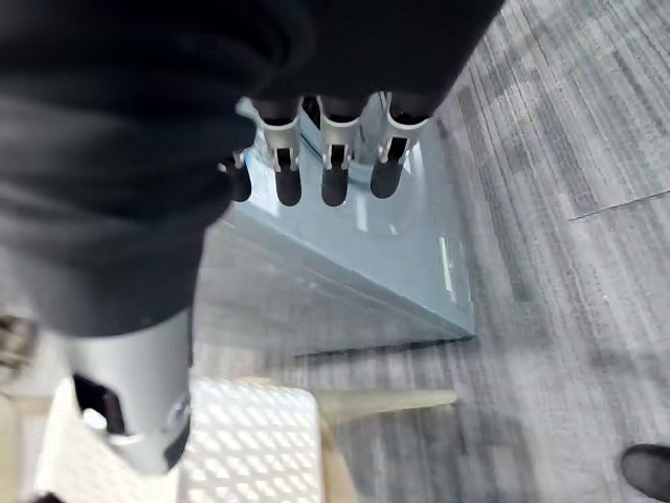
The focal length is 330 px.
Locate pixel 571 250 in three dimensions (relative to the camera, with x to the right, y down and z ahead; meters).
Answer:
(0.447, -0.036, 0.604)

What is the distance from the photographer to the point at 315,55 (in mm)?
63

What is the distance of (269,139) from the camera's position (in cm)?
15.1

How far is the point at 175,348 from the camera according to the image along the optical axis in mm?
71

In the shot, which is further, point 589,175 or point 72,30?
point 589,175

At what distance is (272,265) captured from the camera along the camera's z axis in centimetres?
33.4

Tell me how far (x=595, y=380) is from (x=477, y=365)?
7.05 inches

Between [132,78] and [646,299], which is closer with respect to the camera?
[132,78]

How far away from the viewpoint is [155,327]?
6.5 centimetres

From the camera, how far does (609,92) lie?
0.642m

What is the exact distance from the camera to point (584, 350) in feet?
1.822

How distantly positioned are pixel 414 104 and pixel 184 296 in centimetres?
9.6

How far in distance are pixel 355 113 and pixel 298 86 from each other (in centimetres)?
7.1

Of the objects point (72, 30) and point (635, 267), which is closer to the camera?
point (72, 30)

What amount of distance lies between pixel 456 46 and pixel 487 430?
2.269ft

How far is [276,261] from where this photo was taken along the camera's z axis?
32.3cm

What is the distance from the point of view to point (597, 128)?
0.637 m

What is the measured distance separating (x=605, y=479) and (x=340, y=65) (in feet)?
2.291

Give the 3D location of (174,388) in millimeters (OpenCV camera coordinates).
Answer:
(-35, 27, 75)

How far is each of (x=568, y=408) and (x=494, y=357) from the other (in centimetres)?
13.2

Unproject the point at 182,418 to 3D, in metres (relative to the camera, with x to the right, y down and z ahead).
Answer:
(-0.037, 0.038, 0.084)
